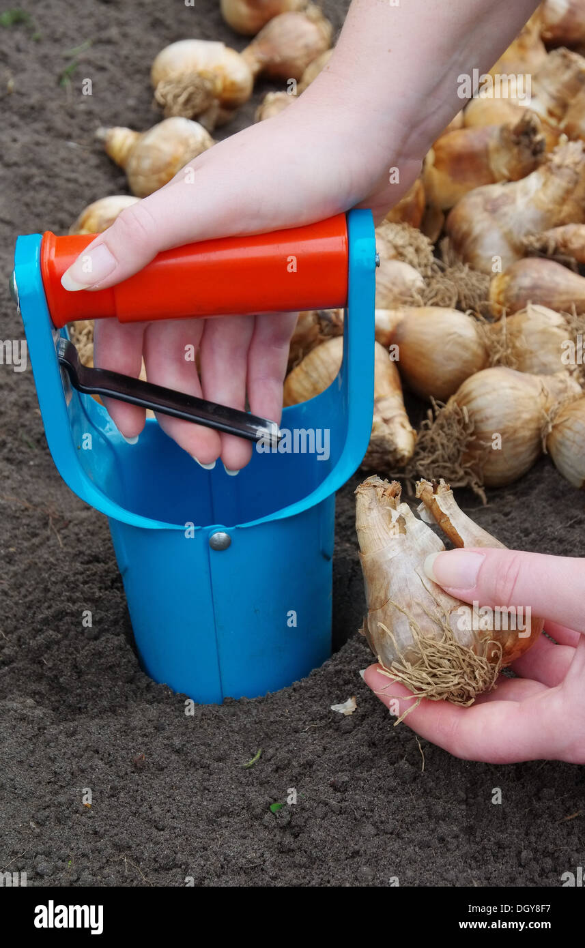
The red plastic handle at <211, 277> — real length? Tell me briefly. Estimated 10.7 cm.
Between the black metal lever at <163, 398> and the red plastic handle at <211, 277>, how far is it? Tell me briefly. Around 6.5 cm.
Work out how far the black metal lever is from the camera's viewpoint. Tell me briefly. It's roughly 51.6 cm from the lens.
